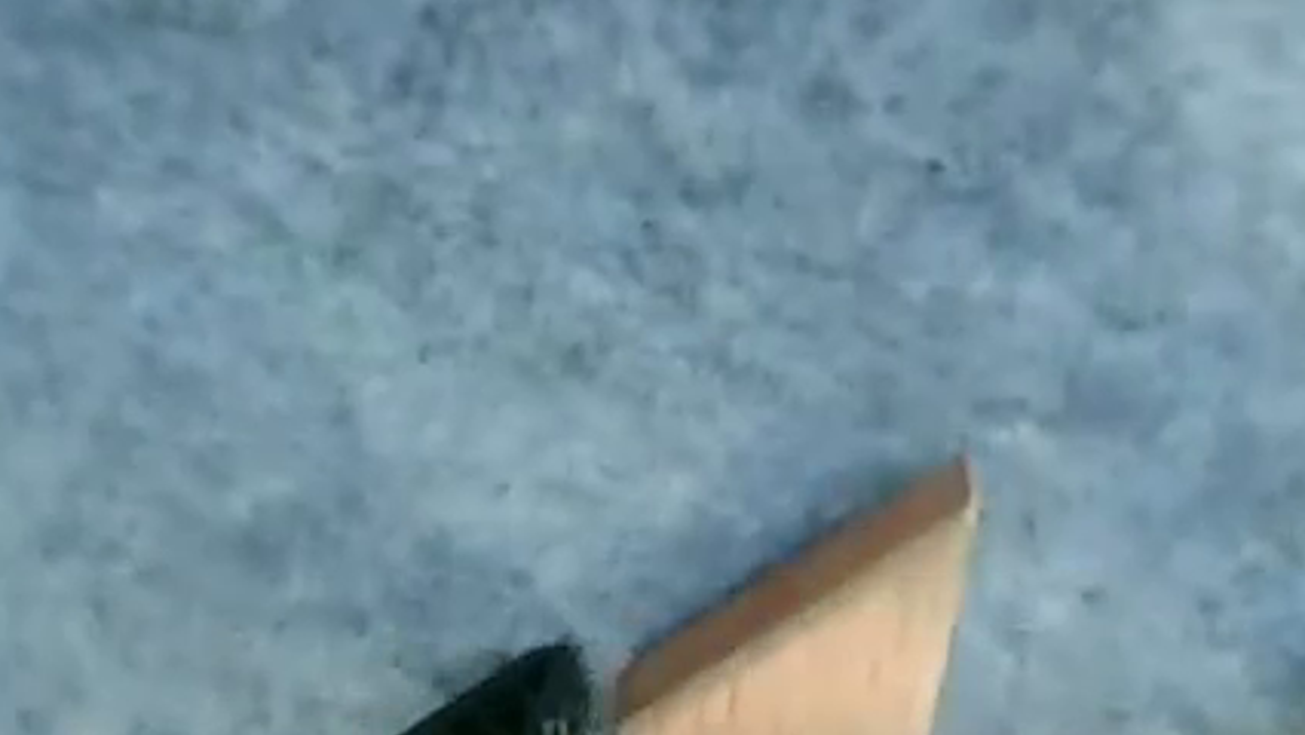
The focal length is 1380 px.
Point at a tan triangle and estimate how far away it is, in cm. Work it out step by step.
Position in the image: (785, 705)
Opposite edges: (653, 648), (931, 707)
Apparent size = √((931 − 653)² + (707 − 648)²) = 284 px
True size ≈ 2.3 cm
Distance from the camera = focal length × true size / apparent size = 1380 × 2.3 / 284 = 11.2 cm
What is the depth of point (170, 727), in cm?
12.1
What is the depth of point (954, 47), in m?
0.09
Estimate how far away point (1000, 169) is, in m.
0.09
